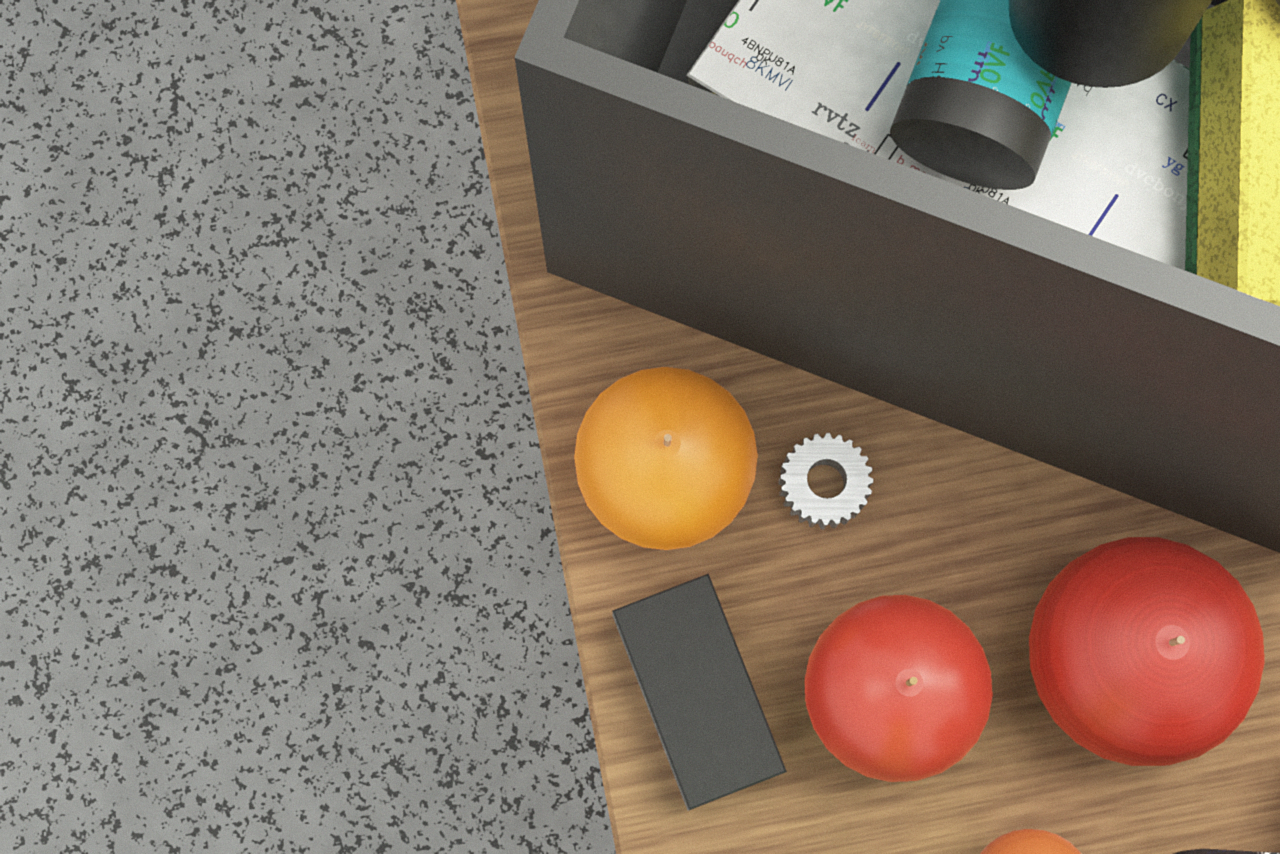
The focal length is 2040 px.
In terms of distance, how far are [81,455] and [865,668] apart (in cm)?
110.5

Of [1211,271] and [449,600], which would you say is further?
[449,600]

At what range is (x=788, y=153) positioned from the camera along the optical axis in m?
0.541

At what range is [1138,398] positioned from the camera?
62.6 centimetres

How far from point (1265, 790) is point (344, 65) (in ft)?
3.849

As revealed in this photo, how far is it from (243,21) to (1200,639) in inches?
48.89

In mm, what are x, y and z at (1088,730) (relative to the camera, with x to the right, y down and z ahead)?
(149, 101, 681)

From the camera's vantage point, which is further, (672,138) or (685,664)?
(685,664)

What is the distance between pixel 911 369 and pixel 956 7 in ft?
0.401

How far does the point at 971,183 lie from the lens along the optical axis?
68.4cm

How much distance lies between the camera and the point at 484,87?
2.542ft

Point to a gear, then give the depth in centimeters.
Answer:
[833,458], 73.6 centimeters

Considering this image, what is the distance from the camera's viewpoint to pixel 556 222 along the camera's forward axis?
689 millimetres

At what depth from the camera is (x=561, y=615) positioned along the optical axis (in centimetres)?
162.7

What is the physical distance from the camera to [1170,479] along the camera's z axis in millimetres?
703

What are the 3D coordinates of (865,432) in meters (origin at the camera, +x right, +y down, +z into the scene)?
(0.083, 0.002, 0.751)

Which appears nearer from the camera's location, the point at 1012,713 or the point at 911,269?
the point at 911,269

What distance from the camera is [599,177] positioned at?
0.620 meters
